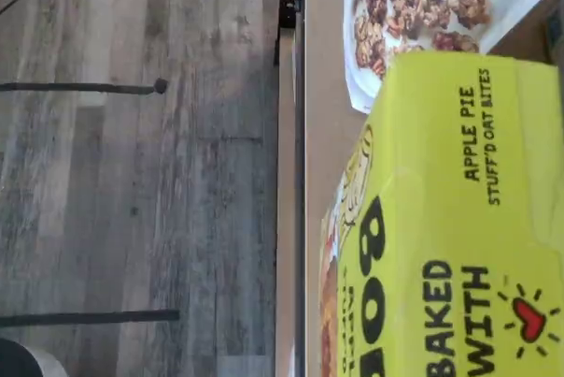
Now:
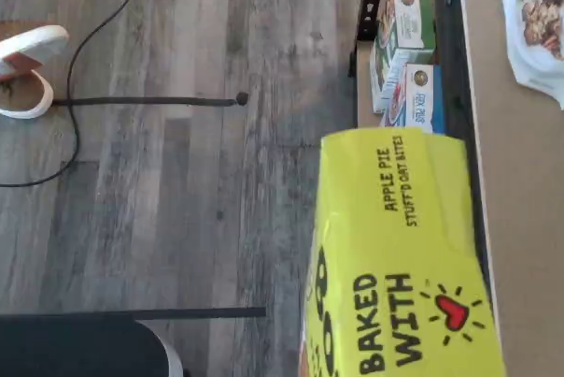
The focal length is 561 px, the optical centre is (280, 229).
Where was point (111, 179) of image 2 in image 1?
[16, 172]
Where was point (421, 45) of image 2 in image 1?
hidden
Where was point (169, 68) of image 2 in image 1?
[82, 52]
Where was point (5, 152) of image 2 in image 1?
out of view
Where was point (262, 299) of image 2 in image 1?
[176, 301]
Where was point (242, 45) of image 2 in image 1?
[162, 28]
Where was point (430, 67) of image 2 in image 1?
hidden
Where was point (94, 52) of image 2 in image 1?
[2, 34]
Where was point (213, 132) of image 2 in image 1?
[128, 122]
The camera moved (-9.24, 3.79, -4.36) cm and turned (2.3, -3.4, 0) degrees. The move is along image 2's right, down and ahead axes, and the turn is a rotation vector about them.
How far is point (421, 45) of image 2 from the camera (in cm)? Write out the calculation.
In image 1: hidden, so can't triangulate
Depth ≈ 90.9 cm
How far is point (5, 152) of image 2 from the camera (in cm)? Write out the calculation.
In image 1: out of view, so can't triangulate
Depth ≈ 119.1 cm
